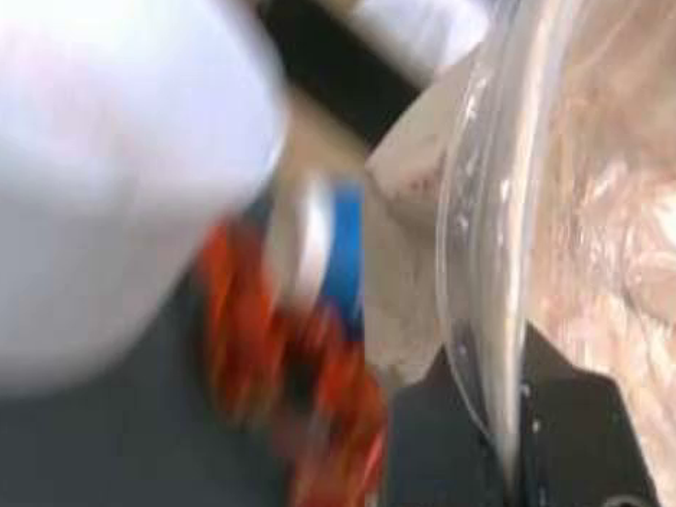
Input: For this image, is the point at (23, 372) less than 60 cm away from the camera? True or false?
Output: True.
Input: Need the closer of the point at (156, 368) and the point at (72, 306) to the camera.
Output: The point at (72, 306).
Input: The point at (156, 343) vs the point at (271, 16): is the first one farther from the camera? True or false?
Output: False.
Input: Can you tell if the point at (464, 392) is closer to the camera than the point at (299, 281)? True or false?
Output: True.
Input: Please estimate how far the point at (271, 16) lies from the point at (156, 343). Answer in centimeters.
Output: Roughly 30.1 cm.
